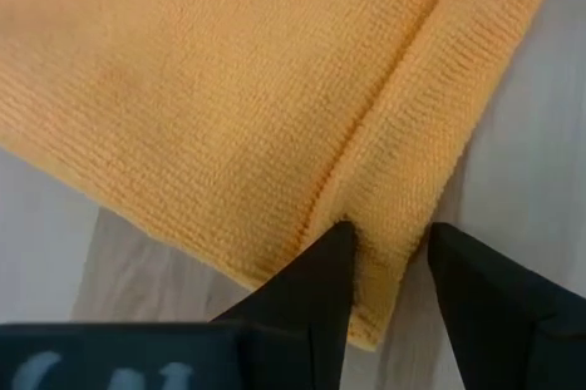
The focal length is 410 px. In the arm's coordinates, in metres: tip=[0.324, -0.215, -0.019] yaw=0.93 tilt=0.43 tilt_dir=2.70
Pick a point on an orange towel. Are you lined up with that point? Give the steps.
Orange towel: at (388, 212)
Spot straight below the gripper: (388, 242)
Error right in the image ≈ 0.000 m
Error up in the image ≈ 0.009 m
Image right, in the arm's axes = (cos(yaw), sin(yaw)) = (cos(0.93), sin(0.93)) = (0.598, 0.802)
Image up, in the arm's axes = (-sin(yaw), cos(yaw)) = (-0.802, 0.598)
Move = error right × image right + error up × image up = 0.000 × (0.598, 0.802) + 0.009 × (-0.802, 0.598) = (-0.007, 0.005) m
New position = tip + move = (0.324, -0.215) + (-0.007, 0.005) = (0.317, -0.210) m
Distance to move = √((-0.007)² + 0.005²) = 0.009 m
Lined up (within 0.02 m)? 0.009 < 0.02, so yes
